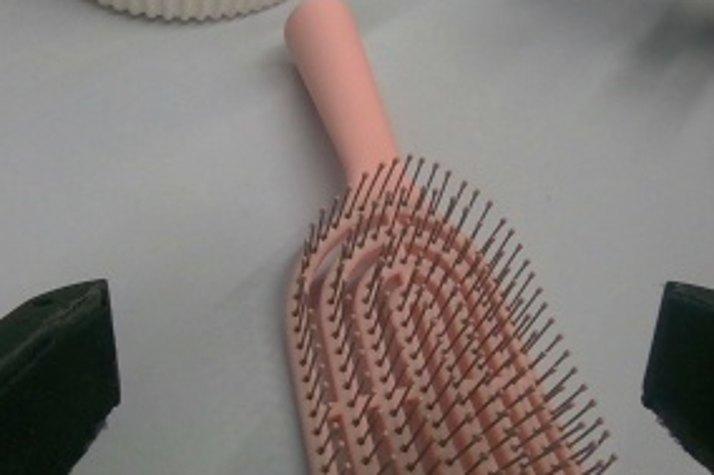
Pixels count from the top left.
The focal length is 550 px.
Depth-wise, of the hairbrush at x=456, y=436 and the brush handle, the nearer is the hairbrush.
In reality, the brush handle is 2.4 cm wide.
